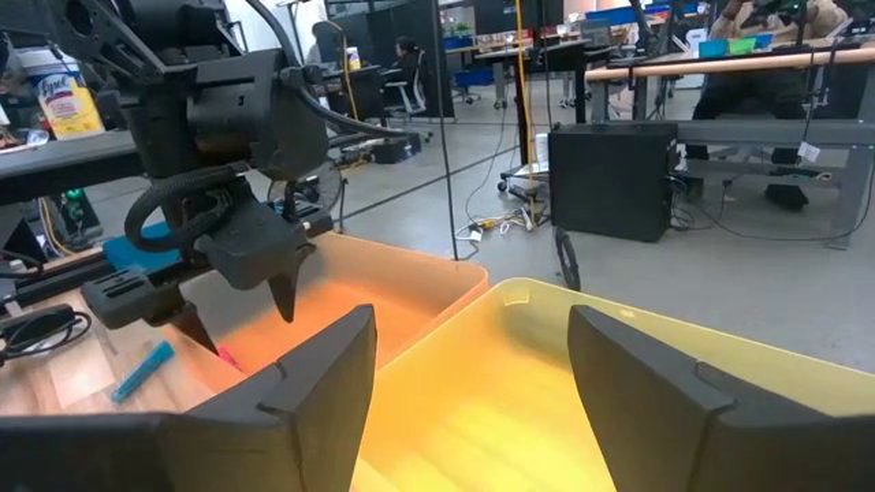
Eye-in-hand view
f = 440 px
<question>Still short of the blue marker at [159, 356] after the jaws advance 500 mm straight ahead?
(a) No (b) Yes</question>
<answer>a</answer>
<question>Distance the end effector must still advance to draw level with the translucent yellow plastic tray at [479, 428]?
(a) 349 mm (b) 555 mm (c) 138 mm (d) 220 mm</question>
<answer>c</answer>
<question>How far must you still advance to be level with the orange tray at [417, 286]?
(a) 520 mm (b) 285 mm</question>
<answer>b</answer>
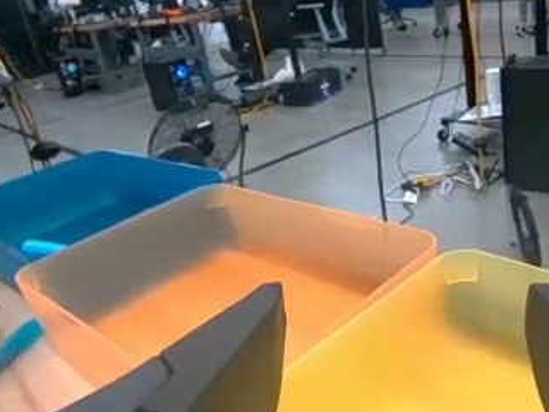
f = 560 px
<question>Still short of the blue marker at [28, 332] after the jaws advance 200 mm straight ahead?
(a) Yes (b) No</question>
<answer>a</answer>
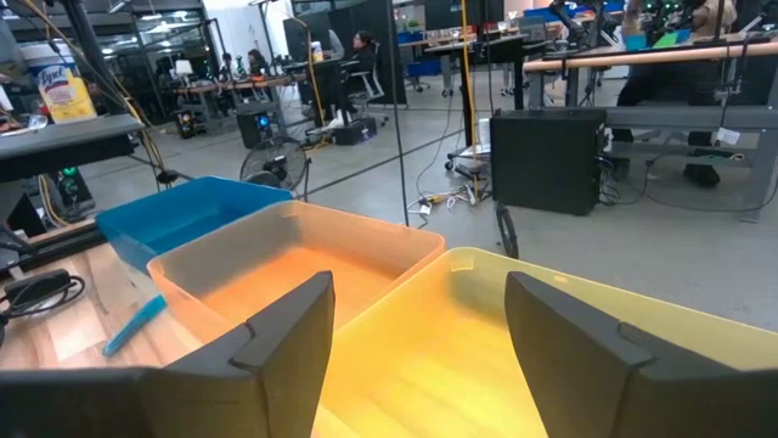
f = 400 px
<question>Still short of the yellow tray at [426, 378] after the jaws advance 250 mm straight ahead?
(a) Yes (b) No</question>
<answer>b</answer>
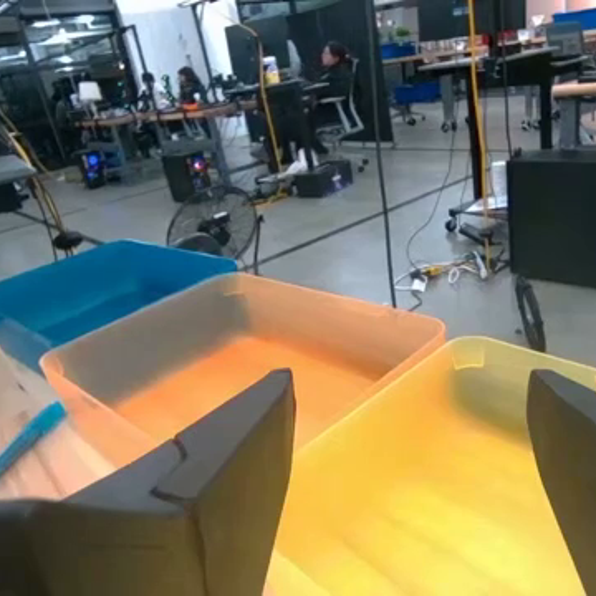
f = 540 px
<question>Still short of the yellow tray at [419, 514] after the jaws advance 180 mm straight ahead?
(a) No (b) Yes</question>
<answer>a</answer>
